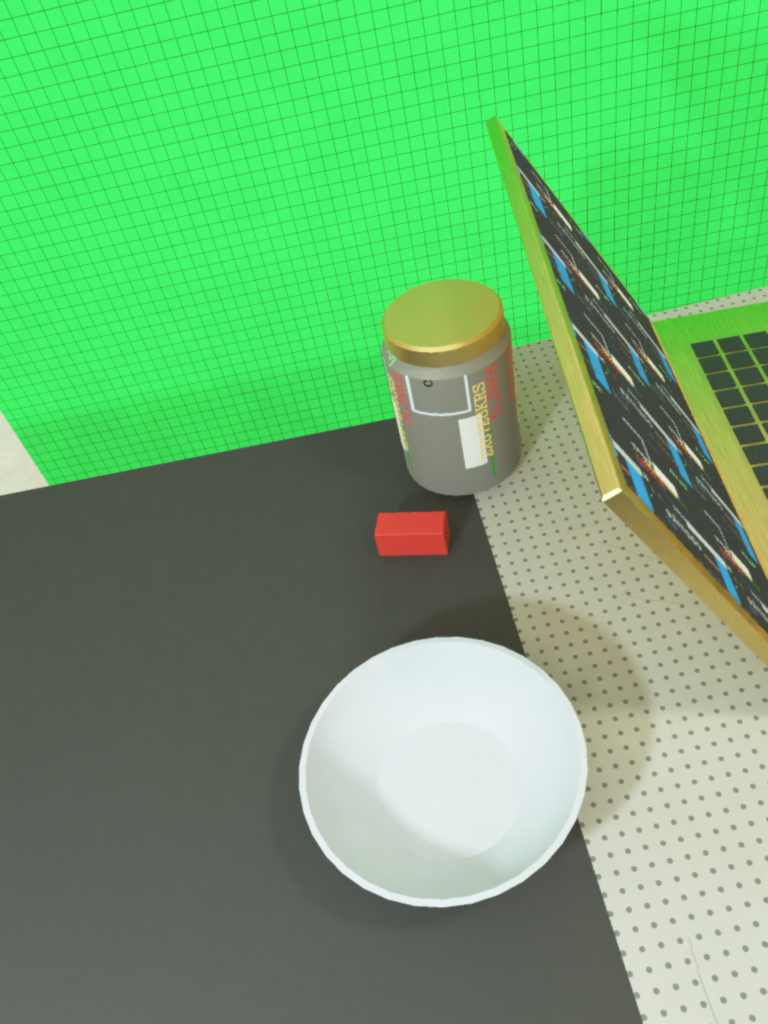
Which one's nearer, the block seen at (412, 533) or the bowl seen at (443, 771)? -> That would be the bowl.
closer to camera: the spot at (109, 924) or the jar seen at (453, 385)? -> I'd say the spot at (109, 924).
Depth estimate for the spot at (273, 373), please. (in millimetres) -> Its depth is about 1062mm.
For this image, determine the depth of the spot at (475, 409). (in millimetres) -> 532mm, roughly.
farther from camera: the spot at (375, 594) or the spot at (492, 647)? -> The spot at (375, 594) lies farther out.
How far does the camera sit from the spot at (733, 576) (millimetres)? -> Roughly 402mm.
